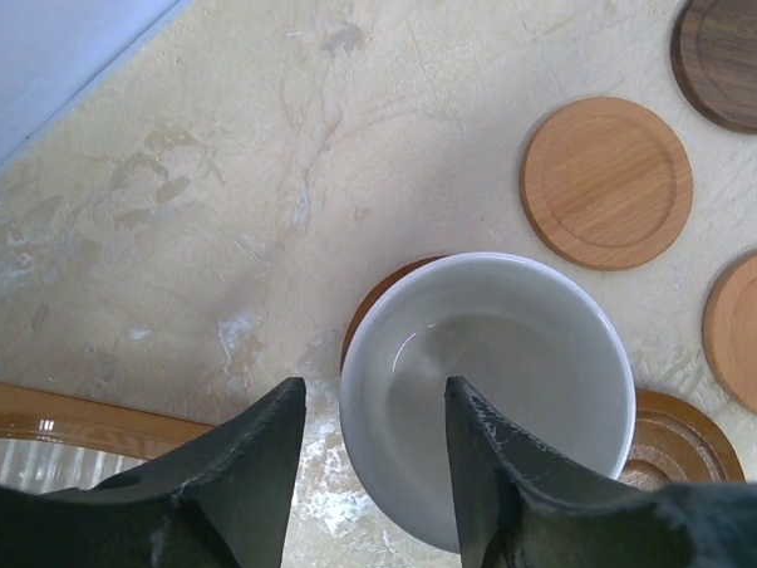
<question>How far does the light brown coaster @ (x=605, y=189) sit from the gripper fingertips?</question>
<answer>6.8 inches.</answer>
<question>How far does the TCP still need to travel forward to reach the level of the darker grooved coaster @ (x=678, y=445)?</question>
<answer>1.0 inches.</answer>
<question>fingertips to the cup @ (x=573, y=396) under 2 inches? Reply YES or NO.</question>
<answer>NO.</answer>
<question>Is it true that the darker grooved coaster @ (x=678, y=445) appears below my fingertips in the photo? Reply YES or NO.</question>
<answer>YES.</answer>
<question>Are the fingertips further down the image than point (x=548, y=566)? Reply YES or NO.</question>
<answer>NO.</answer>
